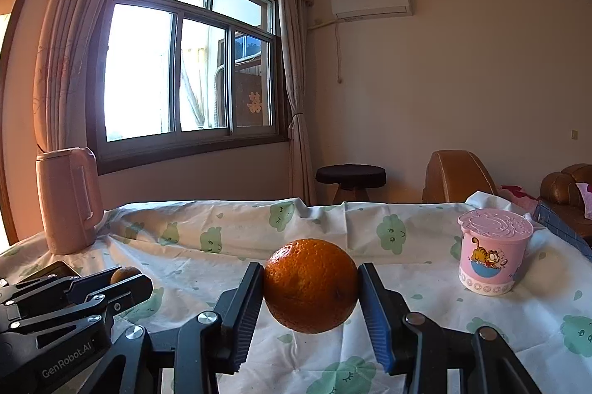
depth of the orange: 10.2 centimetres
the orange - width: 4.2 centimetres
depth to the pink cartoon cup: 22.5 centimetres
